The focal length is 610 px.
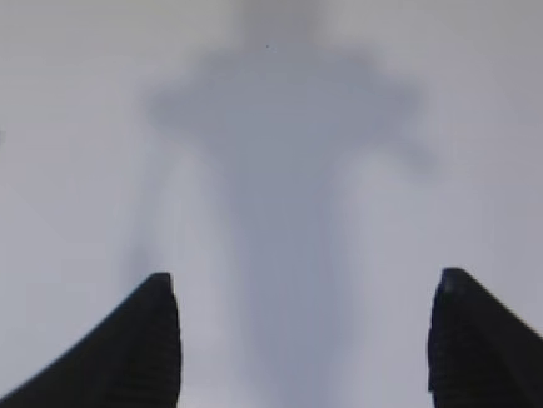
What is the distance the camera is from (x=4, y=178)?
1.281ft

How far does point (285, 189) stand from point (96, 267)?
0.126 metres

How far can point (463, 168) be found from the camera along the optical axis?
40.3cm

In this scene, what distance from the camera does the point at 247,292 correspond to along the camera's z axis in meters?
0.393

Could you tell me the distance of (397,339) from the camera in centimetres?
39.5

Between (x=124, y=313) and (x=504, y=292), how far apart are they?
348mm

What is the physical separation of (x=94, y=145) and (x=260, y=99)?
0.109 metres

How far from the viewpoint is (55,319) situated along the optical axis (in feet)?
1.271

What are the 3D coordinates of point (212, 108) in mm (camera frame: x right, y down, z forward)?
(-39, -62, 399)

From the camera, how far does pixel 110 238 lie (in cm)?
39.1

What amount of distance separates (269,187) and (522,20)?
0.690ft

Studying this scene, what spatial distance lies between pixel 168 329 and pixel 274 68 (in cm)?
31.3

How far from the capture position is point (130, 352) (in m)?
0.092

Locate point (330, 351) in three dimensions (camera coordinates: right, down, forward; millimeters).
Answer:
(38, 92, 393)

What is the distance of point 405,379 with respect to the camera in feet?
1.292

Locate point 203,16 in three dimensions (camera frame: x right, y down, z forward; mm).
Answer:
(-45, -123, 402)

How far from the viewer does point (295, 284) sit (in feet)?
1.295

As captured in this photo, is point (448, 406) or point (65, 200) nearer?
point (448, 406)

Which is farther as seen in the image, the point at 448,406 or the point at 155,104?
the point at 155,104

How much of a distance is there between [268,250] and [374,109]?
0.383 feet

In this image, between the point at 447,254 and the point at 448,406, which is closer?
the point at 448,406
